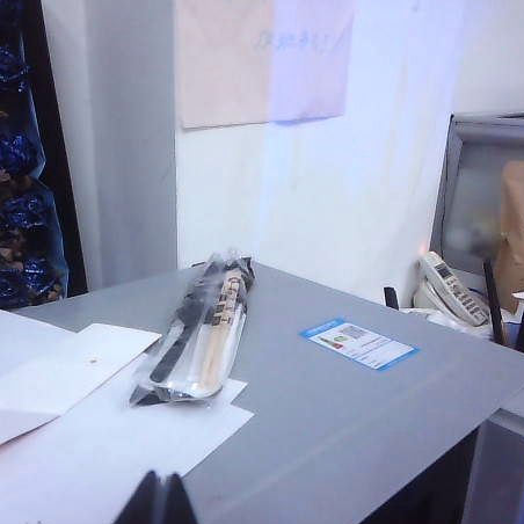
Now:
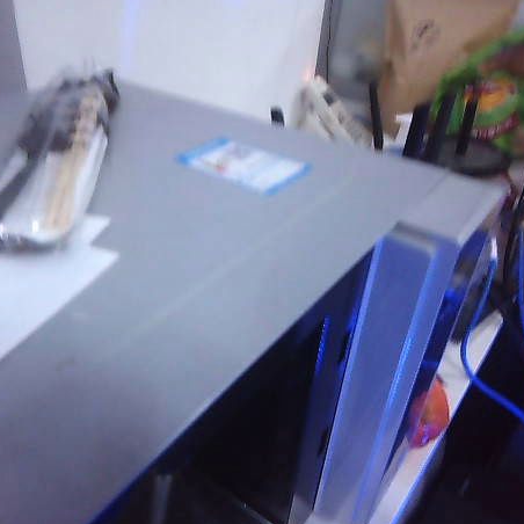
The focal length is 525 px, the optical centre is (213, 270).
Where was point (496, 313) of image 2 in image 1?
out of view
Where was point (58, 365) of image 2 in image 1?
[208, 500]
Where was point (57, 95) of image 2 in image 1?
[208, 277]
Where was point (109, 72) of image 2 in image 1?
[247, 259]
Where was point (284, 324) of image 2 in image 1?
[391, 490]
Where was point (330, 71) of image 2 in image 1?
[445, 244]
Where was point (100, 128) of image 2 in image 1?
[240, 305]
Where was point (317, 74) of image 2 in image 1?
[431, 250]
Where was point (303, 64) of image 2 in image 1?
[417, 240]
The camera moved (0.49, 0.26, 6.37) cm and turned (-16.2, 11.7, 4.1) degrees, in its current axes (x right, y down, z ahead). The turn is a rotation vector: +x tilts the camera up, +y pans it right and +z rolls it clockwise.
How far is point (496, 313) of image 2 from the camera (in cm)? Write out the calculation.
Same point in image 1: out of view, so can't triangulate
Estimated depth ≈ 62.4 cm
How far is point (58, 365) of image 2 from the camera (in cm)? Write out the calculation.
Same point in image 1: (208, 500)
Lens distortion: small
Without the rotation = (208, 500) rotated by (16.2, -11.7, -4.1) degrees = (114, 345)
Shift in x = 114 - 58 = 56 px
Pixels from centre = 114 - 213 = -99 px
Depth = (focal length * move right - pixels from centre * move ahead) / shift = (525 * 0.49 - (-99) * 6.37) / 56 = (257.25 - (-630.63)) / 56 = 887.88 / 56 = 15.9 cm
